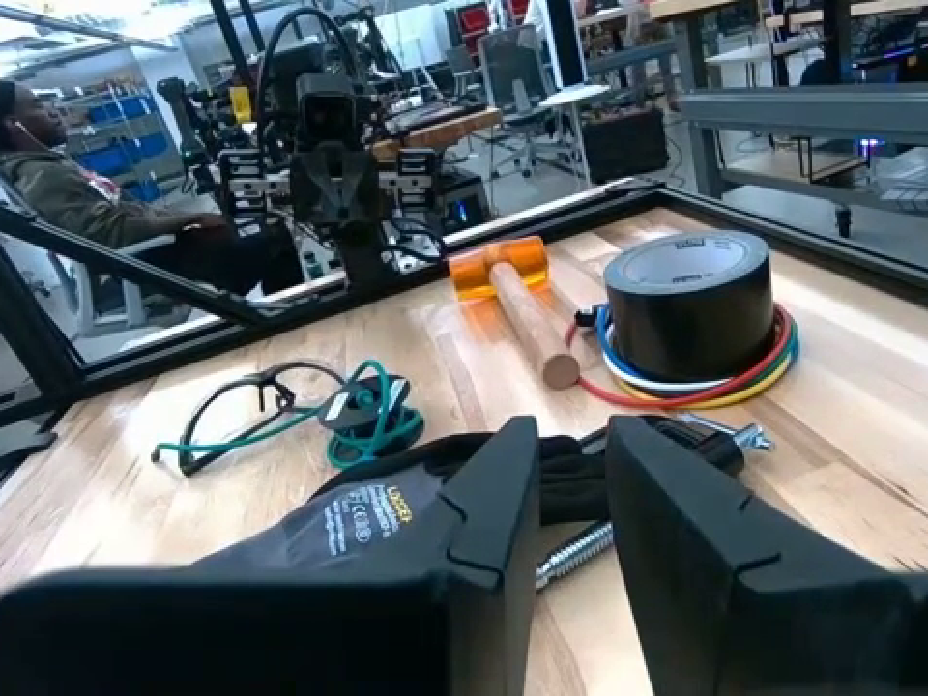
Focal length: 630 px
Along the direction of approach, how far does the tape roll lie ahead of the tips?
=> 26 cm
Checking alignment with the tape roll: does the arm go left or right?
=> right
